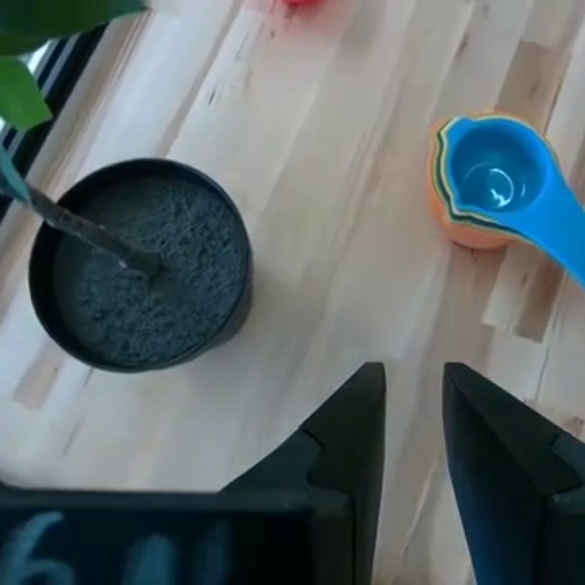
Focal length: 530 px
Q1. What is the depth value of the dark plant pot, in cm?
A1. That's 29.4 cm.

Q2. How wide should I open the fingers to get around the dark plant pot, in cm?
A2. Roughly 12.3 cm.

